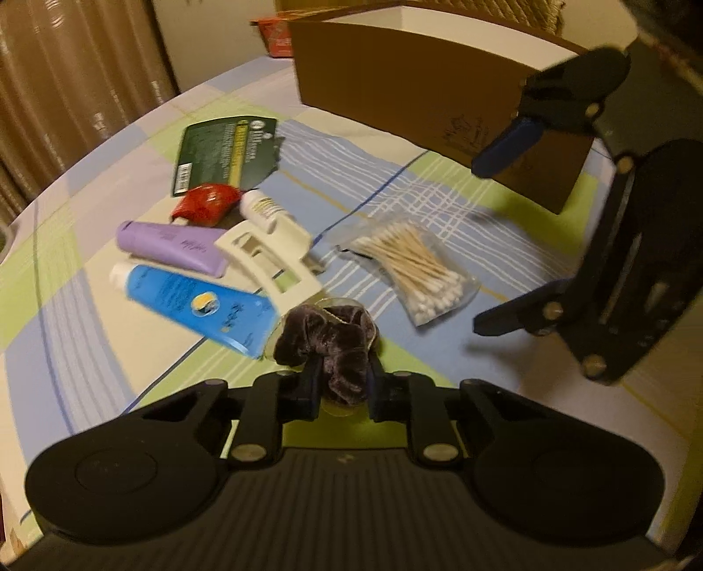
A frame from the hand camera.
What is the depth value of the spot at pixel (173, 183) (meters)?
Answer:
~0.302 meters
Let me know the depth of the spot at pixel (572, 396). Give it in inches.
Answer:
~6.4 inches
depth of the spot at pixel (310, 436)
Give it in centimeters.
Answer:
~16.8 centimeters
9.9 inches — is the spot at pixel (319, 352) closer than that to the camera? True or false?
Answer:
True
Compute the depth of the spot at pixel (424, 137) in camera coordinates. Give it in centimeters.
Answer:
~30.5 centimeters
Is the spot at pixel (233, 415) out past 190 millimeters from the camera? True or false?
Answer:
False
